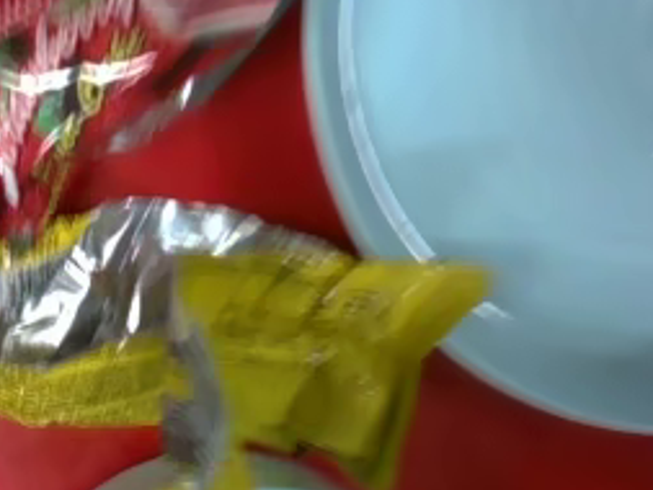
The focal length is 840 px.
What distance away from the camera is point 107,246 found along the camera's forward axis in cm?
18.0

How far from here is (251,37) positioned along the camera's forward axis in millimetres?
150

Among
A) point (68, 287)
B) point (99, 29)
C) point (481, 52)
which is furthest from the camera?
point (481, 52)

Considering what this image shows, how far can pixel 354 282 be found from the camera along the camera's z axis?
17.3cm

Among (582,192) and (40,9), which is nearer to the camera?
(40,9)

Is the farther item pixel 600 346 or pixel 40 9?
pixel 600 346

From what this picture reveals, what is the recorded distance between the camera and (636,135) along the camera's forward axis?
0.704ft

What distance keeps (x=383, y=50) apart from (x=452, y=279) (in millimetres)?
54

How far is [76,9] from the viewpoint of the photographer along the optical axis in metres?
0.150

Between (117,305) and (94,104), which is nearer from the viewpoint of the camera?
(94,104)

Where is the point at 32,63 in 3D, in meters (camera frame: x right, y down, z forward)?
(-0.055, -0.034, 0.150)

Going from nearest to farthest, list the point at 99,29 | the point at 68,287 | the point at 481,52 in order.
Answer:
the point at 99,29 < the point at 68,287 < the point at 481,52

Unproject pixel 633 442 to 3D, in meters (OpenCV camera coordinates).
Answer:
(0.075, 0.050, 0.233)

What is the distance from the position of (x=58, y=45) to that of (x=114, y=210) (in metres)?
0.044

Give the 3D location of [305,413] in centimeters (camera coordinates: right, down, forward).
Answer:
(-0.5, 3.5, 17.7)

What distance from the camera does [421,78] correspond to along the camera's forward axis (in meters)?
0.197

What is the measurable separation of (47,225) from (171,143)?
0.036 meters

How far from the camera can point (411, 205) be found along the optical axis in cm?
20.0

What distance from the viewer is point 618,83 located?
21.1 centimetres

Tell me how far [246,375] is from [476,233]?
2.65 inches

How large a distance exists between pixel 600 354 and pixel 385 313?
0.070 metres

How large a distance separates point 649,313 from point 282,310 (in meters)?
0.099

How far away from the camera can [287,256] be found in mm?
172
